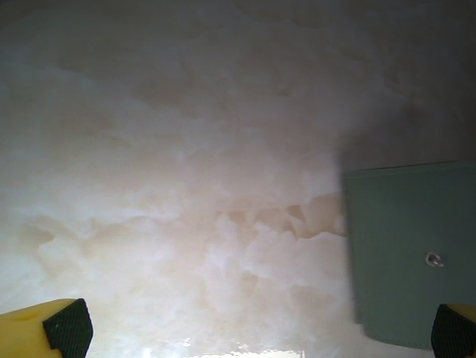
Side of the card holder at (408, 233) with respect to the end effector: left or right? right
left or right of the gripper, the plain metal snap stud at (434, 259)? right
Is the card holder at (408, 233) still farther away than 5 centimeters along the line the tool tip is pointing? yes
